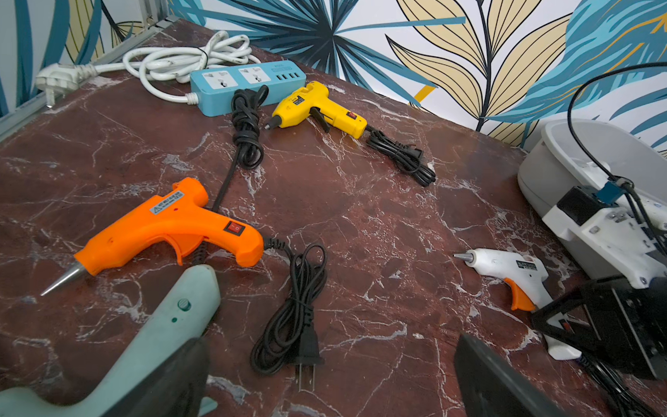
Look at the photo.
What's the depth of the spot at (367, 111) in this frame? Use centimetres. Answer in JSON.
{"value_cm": 44.9}
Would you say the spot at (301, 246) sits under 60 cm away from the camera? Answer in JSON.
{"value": true}
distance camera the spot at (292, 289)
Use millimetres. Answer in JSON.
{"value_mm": 224}
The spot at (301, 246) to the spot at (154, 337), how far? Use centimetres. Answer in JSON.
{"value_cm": 13.6}
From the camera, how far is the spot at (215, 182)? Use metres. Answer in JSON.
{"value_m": 0.281}
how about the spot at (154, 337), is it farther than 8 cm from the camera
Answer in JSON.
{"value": true}
